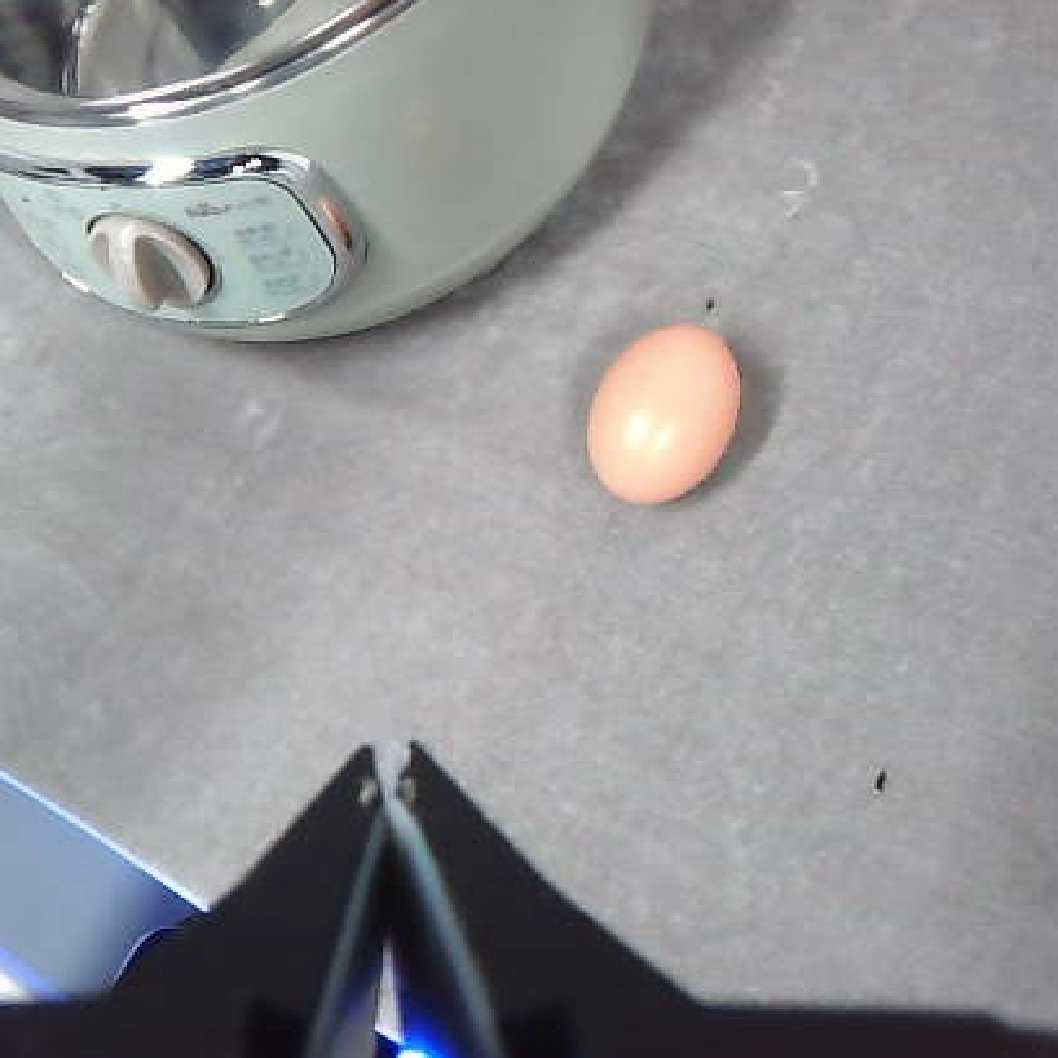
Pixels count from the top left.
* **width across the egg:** 4.3 cm
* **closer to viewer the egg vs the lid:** the egg
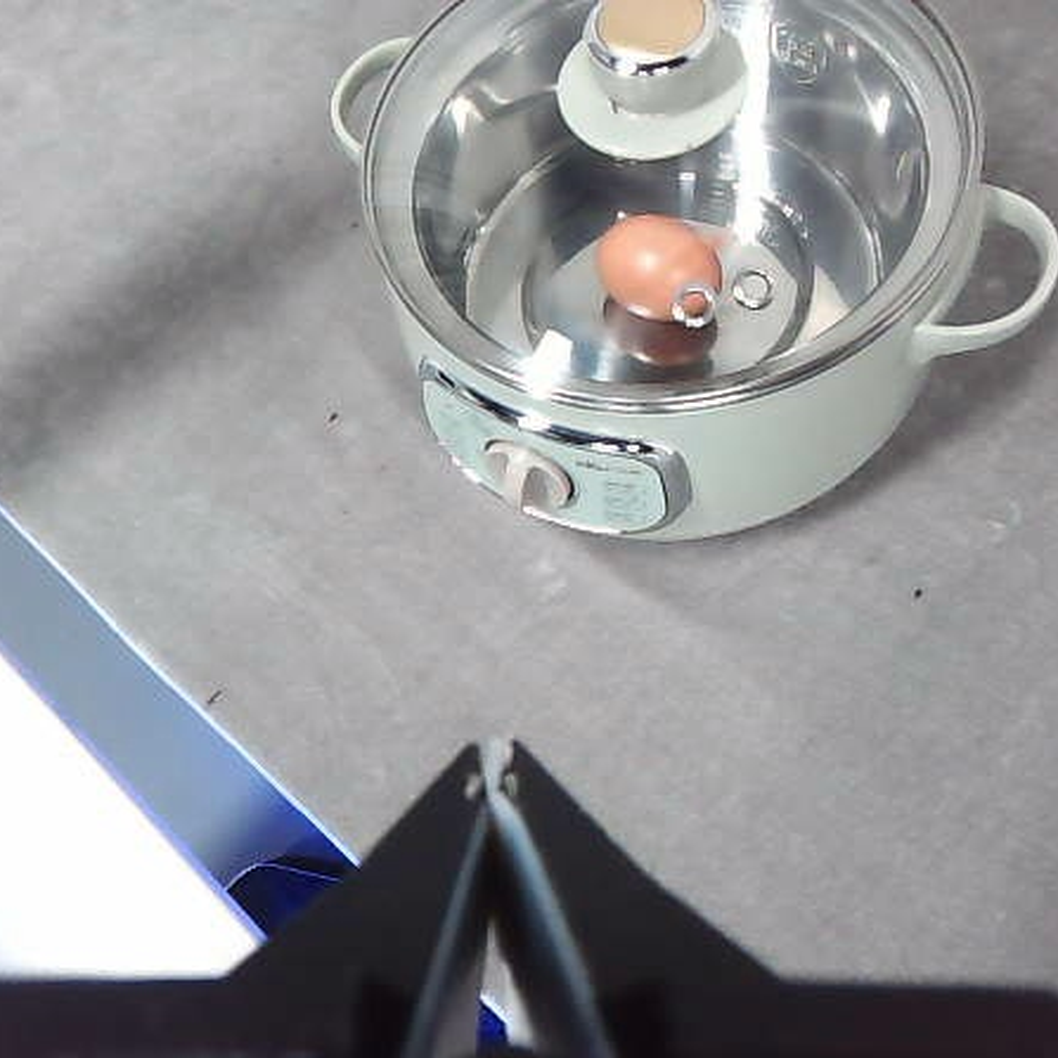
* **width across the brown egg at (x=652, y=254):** 5.5 cm
